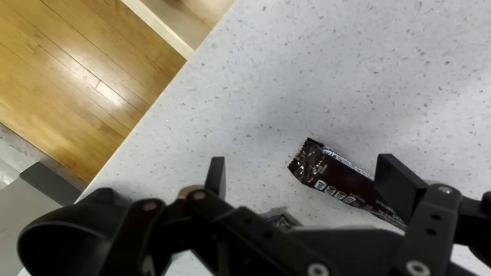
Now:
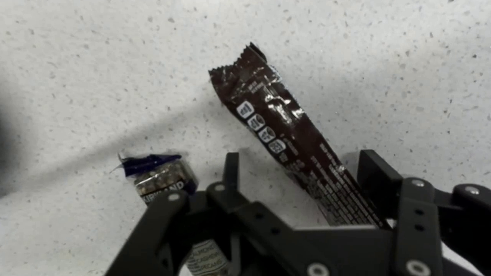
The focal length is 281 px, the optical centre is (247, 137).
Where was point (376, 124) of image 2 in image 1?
[418, 155]
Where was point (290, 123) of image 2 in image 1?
[354, 184]
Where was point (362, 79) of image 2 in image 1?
[396, 131]
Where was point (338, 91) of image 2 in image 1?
[381, 143]
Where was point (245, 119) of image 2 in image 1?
[322, 190]
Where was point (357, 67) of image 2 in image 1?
[389, 125]
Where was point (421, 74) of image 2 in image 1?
[442, 115]
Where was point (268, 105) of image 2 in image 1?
[335, 178]
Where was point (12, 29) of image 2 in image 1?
[153, 169]
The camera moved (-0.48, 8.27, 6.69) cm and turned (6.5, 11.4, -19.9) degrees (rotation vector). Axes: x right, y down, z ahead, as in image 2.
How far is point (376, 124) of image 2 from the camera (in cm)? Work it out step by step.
Match in image 1: (418, 155)
Lens distortion: small
With the camera's turn undone = (418, 155) rotated by (-6.5, -11.4, 19.9) degrees = (333, 228)
Shift in y = 228 − 124 = 104 px
Pixels from centre = 228 − 137 = 91 px
Depth = (focal length × move down − pixels from centre × move ahead) / shift = (281 × 8.27 − 91 × 6.69) / 104 = (2323.87 − 608.79) / 104 = 1715.08 / 104 = 16.5 cm
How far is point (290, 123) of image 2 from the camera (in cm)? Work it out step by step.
Match in image 1: (354, 184)
Lens distortion: small
With the camera's turn undone = (354, 184) rotated by (-6.5, -11.4, 19.9) degrees = (270, 238)
Shift in y = 238 − 123 = 115 px
Pixels from centre = 238 − 137 = 101 px
Depth = (focal length × move down − pixels from centre × move ahead) / shift = (281 × 8.27 − 101 × 6.69) / 115 = (2323.87 − 675.69) / 115 = 1648.18 / 115 = 14.3 cm
